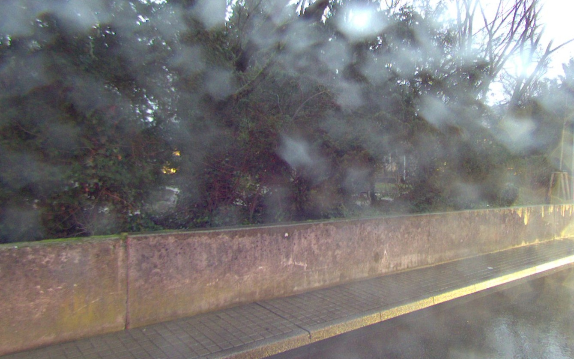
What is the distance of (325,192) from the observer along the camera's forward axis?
6848mm

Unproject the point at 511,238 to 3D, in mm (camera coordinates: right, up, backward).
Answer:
(4547, -1160, -8318)

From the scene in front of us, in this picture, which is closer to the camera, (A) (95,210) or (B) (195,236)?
(A) (95,210)

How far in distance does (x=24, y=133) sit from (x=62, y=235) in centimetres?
128

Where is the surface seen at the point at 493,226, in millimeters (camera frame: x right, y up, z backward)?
(3961, -877, -7891)

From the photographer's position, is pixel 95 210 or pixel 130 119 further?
pixel 130 119

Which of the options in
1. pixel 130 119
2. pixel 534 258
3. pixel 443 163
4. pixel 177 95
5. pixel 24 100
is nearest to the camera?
pixel 24 100

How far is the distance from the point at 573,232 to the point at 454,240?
5.53 metres

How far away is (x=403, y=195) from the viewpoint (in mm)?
9739

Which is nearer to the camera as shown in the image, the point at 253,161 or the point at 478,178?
the point at 253,161

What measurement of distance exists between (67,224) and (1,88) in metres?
1.64

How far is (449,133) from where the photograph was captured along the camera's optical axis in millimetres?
8352

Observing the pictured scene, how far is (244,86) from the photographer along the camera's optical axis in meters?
9.89

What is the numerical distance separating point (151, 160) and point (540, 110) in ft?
67.4

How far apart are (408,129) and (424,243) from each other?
2.72m

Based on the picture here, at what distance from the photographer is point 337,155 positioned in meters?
6.90

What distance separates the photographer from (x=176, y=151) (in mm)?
6913

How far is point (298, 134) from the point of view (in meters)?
7.58

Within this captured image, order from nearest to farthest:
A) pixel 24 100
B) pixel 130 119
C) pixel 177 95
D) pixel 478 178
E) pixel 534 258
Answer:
pixel 24 100, pixel 130 119, pixel 177 95, pixel 534 258, pixel 478 178

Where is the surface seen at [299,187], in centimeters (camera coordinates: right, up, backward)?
(20, -12, -671)

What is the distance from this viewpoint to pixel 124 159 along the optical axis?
6.78 meters

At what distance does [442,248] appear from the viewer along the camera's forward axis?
689cm

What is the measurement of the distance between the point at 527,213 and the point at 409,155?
8.99ft
